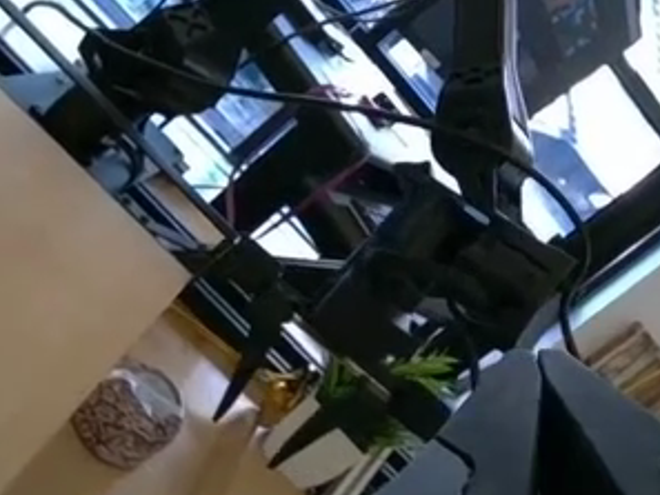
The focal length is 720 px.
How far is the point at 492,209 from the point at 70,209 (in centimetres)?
25.0

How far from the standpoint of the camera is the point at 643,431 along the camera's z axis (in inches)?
2.79

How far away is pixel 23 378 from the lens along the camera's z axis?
0.866 ft

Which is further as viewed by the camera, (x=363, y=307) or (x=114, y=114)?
(x=114, y=114)

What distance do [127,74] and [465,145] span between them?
296 mm

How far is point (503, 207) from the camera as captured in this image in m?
0.476

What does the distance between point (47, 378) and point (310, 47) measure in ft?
2.945

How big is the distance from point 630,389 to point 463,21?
3113mm

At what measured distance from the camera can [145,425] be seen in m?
0.484

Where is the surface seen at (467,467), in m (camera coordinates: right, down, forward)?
(0.013, 0.021, 0.066)

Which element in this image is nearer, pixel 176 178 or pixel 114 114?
pixel 114 114

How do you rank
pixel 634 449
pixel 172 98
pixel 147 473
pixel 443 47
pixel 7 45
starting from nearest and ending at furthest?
pixel 634 449 < pixel 147 473 < pixel 172 98 < pixel 7 45 < pixel 443 47

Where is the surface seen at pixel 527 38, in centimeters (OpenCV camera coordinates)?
(33.1, -35.1, 116.8)

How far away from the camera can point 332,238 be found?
101.4cm

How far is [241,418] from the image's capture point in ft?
2.091

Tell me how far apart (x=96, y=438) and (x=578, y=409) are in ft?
1.472

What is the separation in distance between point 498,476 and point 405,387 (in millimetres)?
515

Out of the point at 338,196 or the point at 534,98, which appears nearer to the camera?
the point at 338,196

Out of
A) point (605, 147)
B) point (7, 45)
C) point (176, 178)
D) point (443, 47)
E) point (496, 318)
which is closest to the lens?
point (496, 318)

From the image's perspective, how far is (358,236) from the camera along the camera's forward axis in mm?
1007

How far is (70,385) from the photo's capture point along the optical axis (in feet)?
0.910

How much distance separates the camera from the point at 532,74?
1303 millimetres

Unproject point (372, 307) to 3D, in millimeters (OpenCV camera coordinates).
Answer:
(29, 38, 463)
